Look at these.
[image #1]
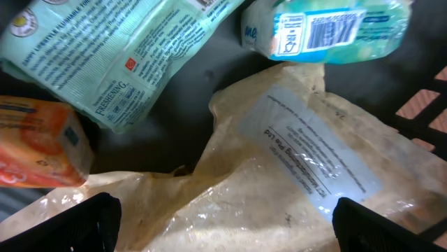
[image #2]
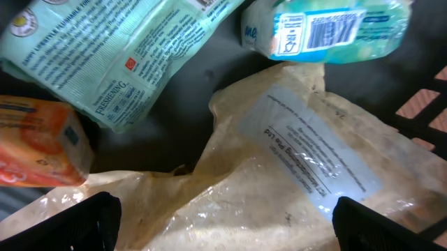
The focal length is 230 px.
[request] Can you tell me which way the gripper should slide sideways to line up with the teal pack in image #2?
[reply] left
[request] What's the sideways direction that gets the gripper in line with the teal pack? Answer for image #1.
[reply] left
